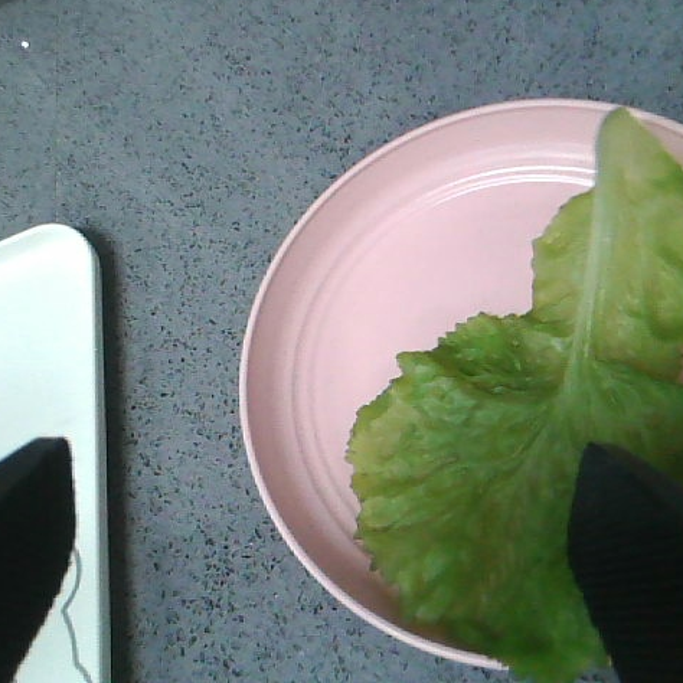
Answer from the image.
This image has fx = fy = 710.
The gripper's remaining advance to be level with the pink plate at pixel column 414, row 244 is 183mm.
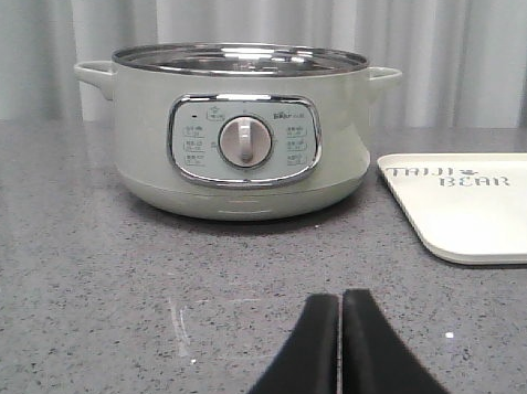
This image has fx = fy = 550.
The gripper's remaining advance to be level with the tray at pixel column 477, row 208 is 384mm.
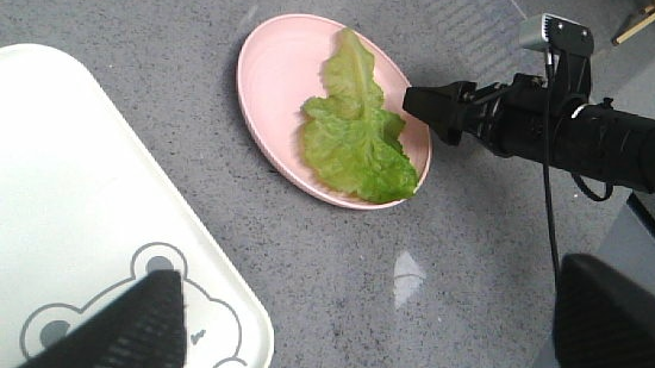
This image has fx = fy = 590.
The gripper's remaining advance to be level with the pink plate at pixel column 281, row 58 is 424mm.
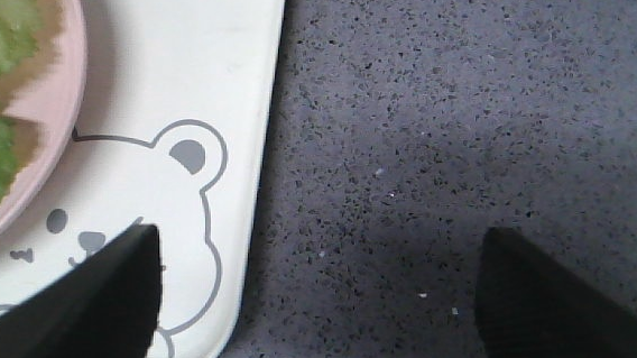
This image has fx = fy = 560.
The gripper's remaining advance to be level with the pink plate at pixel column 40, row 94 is 154mm.
